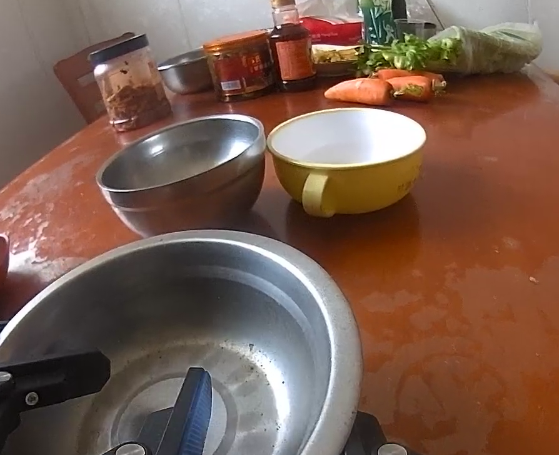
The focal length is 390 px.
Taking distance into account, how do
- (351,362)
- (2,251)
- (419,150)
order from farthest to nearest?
(2,251) > (419,150) > (351,362)

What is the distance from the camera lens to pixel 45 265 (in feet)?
0.918

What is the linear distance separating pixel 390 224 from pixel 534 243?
0.327 ft

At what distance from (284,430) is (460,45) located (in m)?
0.579

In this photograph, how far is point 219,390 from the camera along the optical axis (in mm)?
143

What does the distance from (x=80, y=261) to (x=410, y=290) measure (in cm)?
23.8

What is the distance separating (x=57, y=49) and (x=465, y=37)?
1.440 metres

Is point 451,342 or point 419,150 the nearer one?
point 451,342

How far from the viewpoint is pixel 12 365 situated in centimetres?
10.2

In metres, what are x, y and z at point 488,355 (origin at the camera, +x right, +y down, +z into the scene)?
(0.099, 0.056, 0.154)

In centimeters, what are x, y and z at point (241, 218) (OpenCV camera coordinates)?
(-2.5, -0.6, 25.2)

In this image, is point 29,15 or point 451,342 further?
point 29,15

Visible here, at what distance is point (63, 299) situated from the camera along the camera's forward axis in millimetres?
151

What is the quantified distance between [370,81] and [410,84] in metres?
0.049

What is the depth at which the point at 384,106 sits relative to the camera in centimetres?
44.2

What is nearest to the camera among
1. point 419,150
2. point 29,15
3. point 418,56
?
point 419,150

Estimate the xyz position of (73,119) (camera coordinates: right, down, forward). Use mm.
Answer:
(-822, -464, 1365)

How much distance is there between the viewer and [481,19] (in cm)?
97.6

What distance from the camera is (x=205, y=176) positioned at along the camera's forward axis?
208mm

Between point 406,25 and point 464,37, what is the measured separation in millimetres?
195

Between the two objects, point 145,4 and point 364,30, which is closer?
point 364,30

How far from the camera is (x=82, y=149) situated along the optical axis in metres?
0.533

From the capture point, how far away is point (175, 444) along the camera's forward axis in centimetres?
7.6
